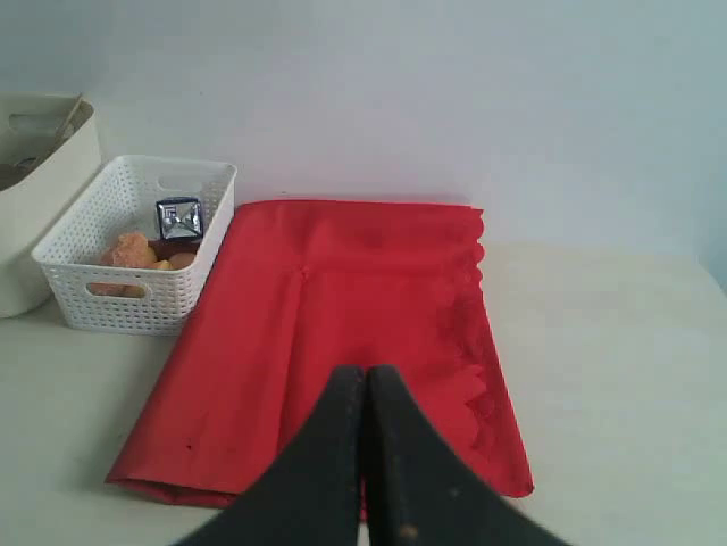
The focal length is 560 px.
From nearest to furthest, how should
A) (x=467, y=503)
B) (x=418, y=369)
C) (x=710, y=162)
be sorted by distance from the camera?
(x=467, y=503) → (x=418, y=369) → (x=710, y=162)

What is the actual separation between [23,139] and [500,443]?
2.118 ft

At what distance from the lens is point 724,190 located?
0.67 m

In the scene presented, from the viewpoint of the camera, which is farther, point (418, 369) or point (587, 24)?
point (587, 24)

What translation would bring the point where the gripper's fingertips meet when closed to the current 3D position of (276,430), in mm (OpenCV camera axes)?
(-71, 115, 343)

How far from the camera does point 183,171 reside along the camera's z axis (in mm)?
676

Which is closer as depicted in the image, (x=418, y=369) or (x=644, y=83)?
(x=418, y=369)

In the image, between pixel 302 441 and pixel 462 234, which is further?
pixel 462 234

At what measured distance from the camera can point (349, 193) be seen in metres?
0.71

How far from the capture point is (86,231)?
59.9 cm

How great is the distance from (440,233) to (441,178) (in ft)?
0.24

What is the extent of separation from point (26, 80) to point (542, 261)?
65.0 centimetres

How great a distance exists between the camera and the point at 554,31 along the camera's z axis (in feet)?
1.89

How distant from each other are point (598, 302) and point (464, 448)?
287 mm

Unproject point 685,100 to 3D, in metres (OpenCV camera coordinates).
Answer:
(0.350, -0.161, 0.610)

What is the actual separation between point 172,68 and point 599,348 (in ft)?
1.81

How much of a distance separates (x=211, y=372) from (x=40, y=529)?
0.537 ft

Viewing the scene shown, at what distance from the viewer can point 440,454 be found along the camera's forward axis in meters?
0.08

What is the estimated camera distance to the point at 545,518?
431 mm

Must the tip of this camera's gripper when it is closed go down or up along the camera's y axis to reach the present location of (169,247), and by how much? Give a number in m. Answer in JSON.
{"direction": "up", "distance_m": 0.036}

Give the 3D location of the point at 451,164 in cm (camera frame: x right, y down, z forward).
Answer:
(10.9, -10.3, 67.5)

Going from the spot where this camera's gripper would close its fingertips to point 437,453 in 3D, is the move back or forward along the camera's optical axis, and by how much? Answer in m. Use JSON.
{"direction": "back", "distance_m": 0.038}

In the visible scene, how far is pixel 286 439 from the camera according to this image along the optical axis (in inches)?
18.06

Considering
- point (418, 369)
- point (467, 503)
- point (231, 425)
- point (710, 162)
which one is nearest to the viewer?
point (467, 503)

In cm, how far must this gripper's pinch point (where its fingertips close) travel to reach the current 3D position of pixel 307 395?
38.8

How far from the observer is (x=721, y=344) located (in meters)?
0.60

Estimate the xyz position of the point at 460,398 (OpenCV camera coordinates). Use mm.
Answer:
(86, 129, 486)
